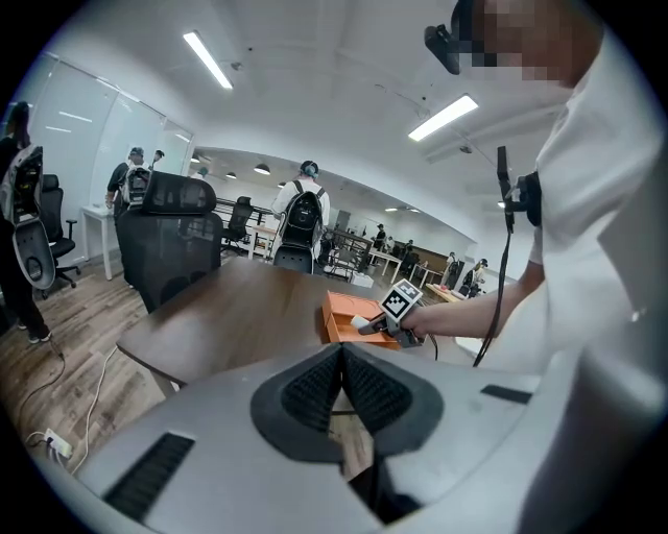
1. What is the depth value of pixel column 253, row 298 (mm)? Roughly is fine.
Looks like 556 mm.
2. camera to pixel column 304, row 305 distance pls
In mm, please. Roughly is fine.
638 mm, roughly.
3. From the camera, how far is pixel column 435, row 310 (mm)? Roughly is fine.
The camera is 318 mm from pixel column 435, row 310.
4. Estimate the distance from the camera to pixel column 282, row 309. In mm, please. Roughly is fine.
Pixel column 282, row 309 sits about 564 mm away.
5. How far into the scene is pixel column 291, row 160, counting from the camera (mm)? Roughly is fine.
It's 2804 mm away.
